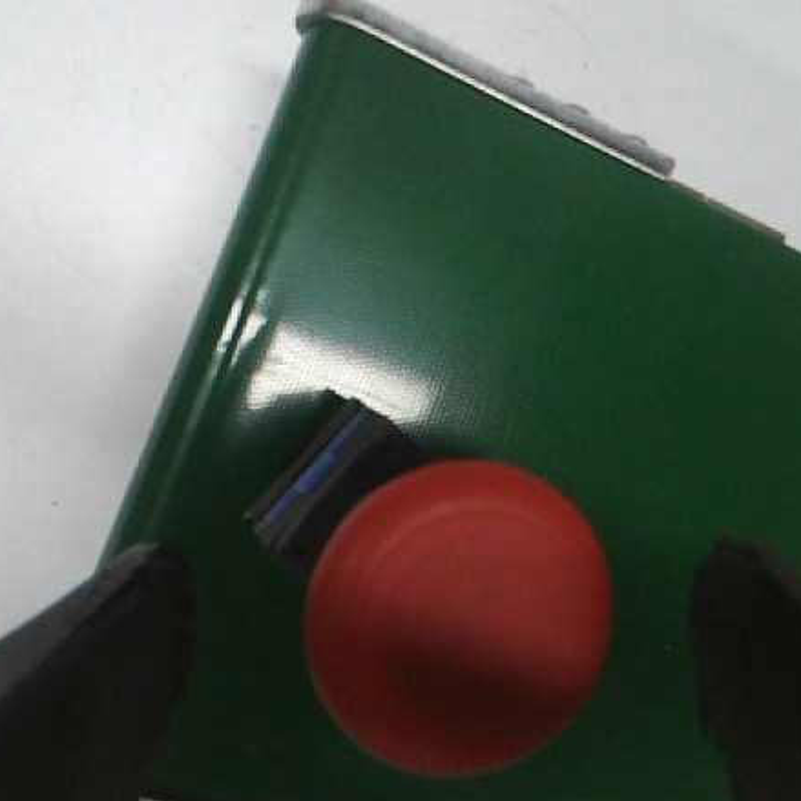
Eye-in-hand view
### 0.1 meters: is the red button wider than that? True or false?
false

